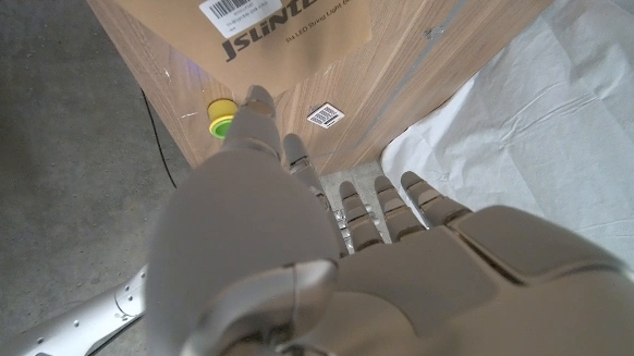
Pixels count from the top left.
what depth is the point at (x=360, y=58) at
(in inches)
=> Approximately 16.5 inches.
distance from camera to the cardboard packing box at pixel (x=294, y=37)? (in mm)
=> Approximately 215 millimetres.
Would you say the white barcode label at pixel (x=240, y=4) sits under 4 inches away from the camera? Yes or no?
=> No.
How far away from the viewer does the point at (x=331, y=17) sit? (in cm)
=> Approximately 21.2 centimetres.
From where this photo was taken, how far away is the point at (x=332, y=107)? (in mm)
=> Approximately 524 millimetres.
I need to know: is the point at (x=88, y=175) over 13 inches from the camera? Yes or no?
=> Yes.
